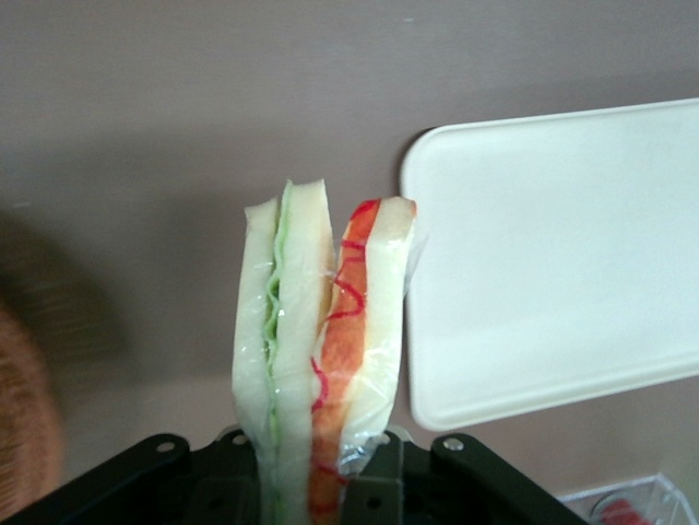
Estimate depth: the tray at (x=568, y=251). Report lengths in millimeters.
About 353 mm from the camera.
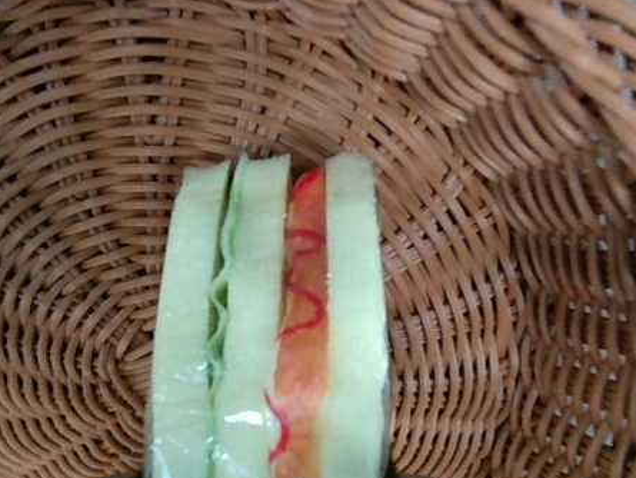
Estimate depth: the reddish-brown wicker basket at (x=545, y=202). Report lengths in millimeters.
About 140 mm from the camera.
